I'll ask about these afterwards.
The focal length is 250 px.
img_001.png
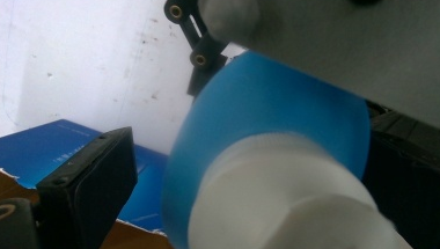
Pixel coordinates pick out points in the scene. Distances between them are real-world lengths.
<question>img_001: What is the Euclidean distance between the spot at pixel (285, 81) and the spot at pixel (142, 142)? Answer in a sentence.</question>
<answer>I'd say 12.9 inches.</answer>
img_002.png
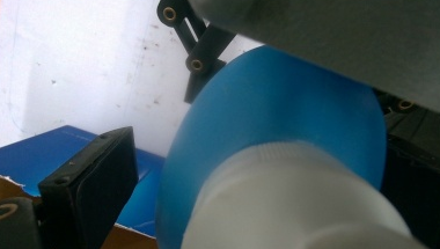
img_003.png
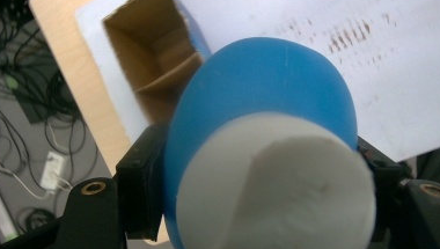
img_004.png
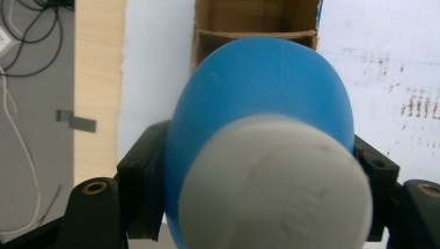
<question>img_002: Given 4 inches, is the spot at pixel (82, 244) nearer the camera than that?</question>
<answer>yes</answer>
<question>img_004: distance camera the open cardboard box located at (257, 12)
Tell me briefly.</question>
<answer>Roughly 13.7 inches from the viewpoint.</answer>
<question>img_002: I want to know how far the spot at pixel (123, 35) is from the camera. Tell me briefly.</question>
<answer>13.6 inches or so.</answer>
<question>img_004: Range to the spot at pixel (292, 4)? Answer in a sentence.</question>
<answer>The camera is 11.5 inches from the spot at pixel (292, 4).</answer>
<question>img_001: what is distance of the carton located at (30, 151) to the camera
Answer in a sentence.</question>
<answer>Its depth is about 10.6 inches.</answer>
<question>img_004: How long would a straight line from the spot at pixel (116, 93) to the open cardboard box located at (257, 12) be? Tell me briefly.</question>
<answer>9.8 inches or so.</answer>
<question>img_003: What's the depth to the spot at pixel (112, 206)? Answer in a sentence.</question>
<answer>It's 2.4 inches away.</answer>
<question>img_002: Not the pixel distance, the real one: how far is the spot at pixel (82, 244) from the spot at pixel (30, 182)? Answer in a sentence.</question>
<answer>I'd say 8.7 inches.</answer>
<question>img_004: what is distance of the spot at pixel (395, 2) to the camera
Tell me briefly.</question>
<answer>13.4 inches.</answer>
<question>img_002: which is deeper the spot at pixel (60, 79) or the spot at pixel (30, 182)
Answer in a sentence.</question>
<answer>The more distant is the spot at pixel (60, 79).</answer>
